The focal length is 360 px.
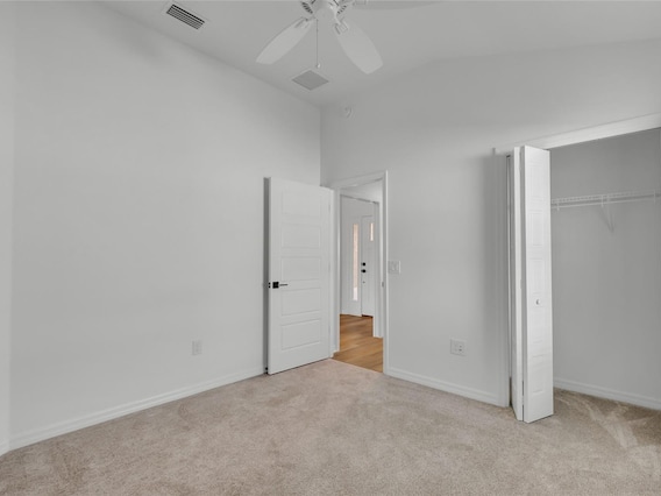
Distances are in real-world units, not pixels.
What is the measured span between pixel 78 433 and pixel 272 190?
2.46m

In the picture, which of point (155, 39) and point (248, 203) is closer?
point (155, 39)

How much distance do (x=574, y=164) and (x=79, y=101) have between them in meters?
3.95

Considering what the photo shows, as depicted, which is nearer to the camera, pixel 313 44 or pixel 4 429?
pixel 4 429

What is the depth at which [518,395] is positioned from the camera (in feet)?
8.49

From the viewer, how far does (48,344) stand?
2.50 meters

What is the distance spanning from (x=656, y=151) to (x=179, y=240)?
391 centimetres

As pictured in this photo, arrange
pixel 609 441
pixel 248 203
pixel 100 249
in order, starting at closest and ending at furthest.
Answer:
pixel 609 441, pixel 100 249, pixel 248 203

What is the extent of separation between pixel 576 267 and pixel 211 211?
3309 mm

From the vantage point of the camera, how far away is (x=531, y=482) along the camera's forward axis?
6.11ft

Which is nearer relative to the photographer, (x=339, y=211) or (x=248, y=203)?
(x=248, y=203)

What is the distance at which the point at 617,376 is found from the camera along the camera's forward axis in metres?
2.90

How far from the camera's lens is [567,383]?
314 centimetres

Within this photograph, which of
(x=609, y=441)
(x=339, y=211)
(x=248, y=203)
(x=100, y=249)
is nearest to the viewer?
(x=609, y=441)

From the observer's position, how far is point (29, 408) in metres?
2.42

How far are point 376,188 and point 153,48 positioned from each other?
3573 millimetres

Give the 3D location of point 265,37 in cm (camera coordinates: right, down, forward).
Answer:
(-53, -173, 303)

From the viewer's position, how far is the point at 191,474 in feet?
6.67

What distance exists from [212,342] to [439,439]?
208cm

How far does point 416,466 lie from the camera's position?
204 cm

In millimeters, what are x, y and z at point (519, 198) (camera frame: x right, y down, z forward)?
(1391, -364, 2612)

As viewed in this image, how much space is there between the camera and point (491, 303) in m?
2.92

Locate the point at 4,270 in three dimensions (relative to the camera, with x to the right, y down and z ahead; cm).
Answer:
(-199, 14, 232)
